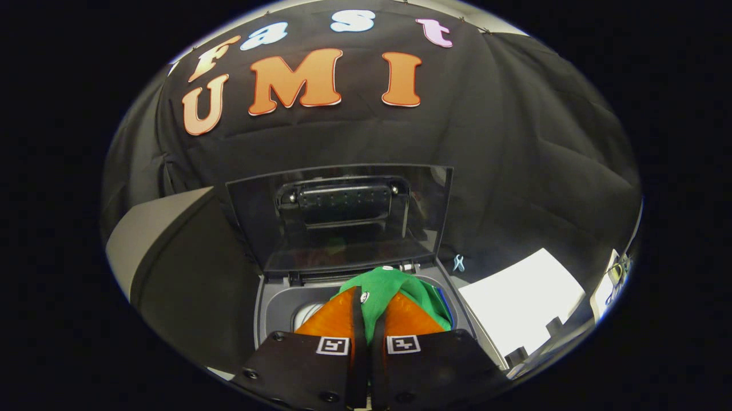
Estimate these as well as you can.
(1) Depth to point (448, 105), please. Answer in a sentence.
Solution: The camera is 67.4 centimetres from point (448, 105).
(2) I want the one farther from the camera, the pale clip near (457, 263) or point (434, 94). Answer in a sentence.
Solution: The pale clip near (457, 263) is farther.
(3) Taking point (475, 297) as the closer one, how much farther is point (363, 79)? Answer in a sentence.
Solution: I'd say 19.4 centimetres.
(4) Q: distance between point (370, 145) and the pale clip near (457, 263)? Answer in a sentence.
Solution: It comes to 113.2 centimetres.
